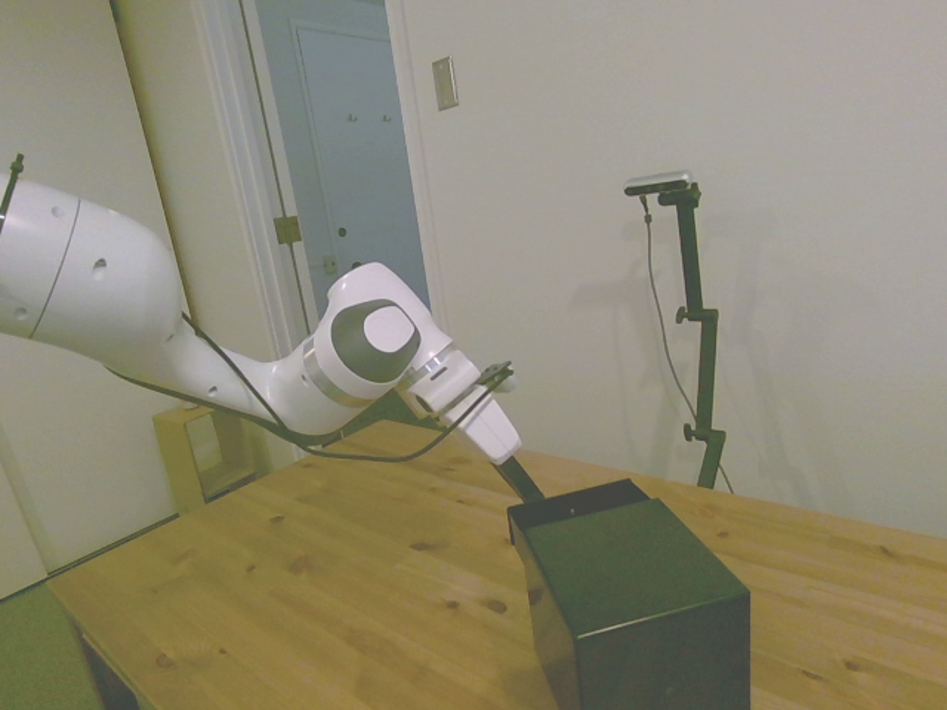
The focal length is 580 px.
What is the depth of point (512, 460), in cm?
66.6
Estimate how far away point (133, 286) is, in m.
0.415
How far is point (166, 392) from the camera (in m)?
0.532
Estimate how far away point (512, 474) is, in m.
0.668
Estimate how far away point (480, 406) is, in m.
0.587
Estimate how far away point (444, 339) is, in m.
0.652
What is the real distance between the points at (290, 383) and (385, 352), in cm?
10.9
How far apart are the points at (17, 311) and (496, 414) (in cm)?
39.2
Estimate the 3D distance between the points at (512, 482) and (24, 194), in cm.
51.1
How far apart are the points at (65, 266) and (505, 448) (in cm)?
39.2
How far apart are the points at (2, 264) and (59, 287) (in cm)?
3.2
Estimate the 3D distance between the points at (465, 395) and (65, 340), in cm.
34.0
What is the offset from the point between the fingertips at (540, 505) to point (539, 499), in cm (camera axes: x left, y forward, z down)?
0.3, -0.9, -0.9
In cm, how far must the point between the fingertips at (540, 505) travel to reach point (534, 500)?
1.5
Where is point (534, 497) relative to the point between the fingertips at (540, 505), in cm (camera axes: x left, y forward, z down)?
0.8, -1.1, -1.1
